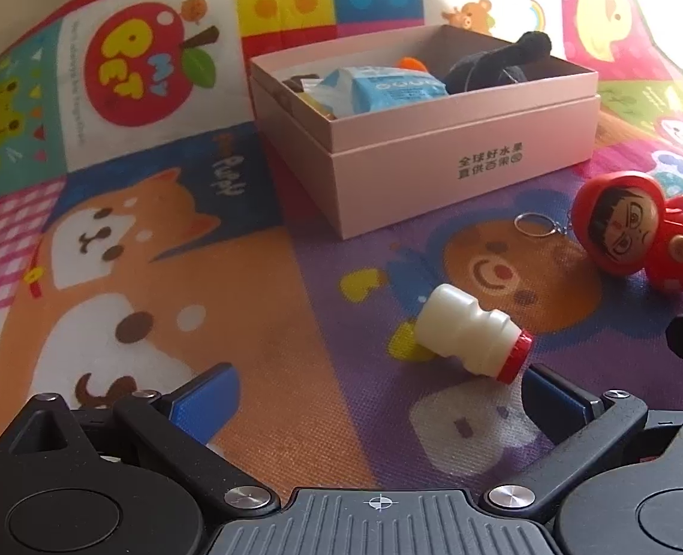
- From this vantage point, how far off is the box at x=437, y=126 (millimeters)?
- About 222 millimeters
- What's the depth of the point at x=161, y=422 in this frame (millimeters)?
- About 86 millimeters
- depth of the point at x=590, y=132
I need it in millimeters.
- About 269 millimeters
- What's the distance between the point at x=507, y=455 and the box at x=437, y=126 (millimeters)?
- About 164 millimeters
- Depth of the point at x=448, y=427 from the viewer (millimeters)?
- About 154 millimeters
